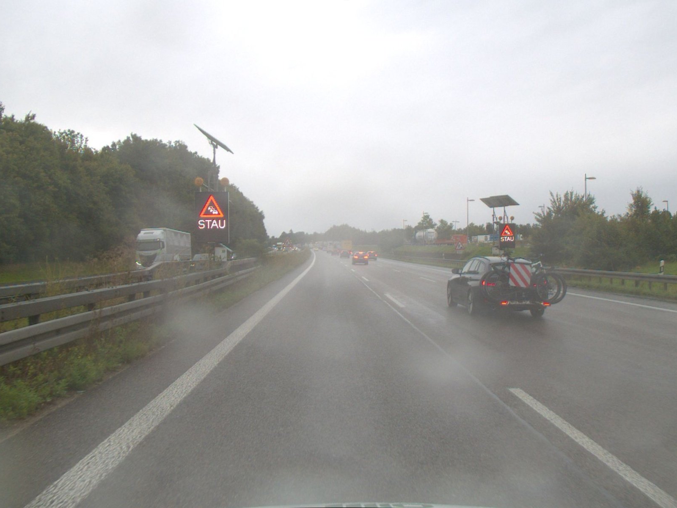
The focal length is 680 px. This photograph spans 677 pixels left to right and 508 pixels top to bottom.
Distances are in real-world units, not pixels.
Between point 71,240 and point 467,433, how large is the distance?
72164 mm

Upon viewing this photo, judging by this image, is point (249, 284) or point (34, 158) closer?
point (249, 284)

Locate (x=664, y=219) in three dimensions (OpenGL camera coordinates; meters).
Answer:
(19.73, 2.02, -41.13)

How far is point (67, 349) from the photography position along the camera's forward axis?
8.53m

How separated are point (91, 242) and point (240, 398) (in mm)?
75009

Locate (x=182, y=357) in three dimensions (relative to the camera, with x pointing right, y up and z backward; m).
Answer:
(-2.30, -1.46, -10.09)

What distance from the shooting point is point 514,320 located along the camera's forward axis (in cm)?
1481

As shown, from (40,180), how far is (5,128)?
10398mm

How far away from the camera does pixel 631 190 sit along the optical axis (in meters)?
45.2

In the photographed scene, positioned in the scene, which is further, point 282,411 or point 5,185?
point 5,185

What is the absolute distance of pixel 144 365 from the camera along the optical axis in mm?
9399

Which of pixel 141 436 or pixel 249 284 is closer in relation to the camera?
pixel 141 436

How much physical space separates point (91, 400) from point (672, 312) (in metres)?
16.5

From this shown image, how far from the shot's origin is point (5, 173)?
57.7 m

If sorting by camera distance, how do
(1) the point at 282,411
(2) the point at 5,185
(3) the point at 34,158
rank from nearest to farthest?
(1) the point at 282,411
(2) the point at 5,185
(3) the point at 34,158

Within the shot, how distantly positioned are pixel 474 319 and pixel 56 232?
6017 cm

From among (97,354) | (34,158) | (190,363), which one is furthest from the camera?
(34,158)

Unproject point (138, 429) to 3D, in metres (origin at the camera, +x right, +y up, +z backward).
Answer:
(-1.76, -1.46, -6.02)

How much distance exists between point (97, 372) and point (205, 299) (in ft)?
26.1

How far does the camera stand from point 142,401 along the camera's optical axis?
7.05 metres

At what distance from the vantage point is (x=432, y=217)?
7176 cm

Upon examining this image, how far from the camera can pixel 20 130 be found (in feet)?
243

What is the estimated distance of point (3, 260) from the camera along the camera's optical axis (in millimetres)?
56660
